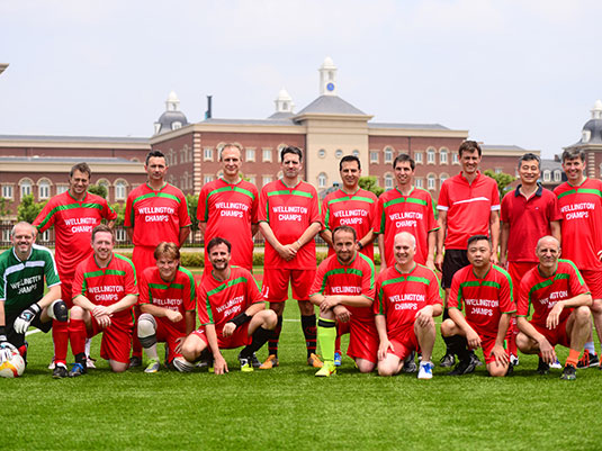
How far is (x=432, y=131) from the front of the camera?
7674 cm

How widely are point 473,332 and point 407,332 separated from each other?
2.04 feet

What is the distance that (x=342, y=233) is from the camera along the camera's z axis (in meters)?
7.67

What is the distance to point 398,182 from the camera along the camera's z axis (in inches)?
333

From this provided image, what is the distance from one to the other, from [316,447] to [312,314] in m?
3.63

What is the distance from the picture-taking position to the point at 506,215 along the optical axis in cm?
846

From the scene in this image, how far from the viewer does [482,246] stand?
24.1ft

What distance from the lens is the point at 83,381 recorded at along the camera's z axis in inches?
291

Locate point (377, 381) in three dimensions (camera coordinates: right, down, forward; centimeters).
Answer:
(65, 133, 723)

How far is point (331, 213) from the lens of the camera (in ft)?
28.5

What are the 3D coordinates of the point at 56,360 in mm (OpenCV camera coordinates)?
(-2217, 1226, 7712)

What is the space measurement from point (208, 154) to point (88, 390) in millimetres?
64270

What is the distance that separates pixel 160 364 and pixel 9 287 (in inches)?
63.3

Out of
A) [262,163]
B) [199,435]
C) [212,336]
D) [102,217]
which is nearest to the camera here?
[199,435]

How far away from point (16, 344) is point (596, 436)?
17.4ft

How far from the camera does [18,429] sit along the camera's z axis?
5572 mm

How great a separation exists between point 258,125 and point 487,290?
65250 millimetres

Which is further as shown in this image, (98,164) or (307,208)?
(98,164)

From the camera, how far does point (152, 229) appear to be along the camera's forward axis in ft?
28.5

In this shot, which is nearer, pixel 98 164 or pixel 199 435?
pixel 199 435

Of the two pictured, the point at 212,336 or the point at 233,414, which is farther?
the point at 212,336

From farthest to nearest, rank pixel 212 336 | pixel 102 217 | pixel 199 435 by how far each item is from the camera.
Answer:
1. pixel 102 217
2. pixel 212 336
3. pixel 199 435

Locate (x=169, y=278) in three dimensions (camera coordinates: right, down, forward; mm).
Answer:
(-1252, 503, 8079)
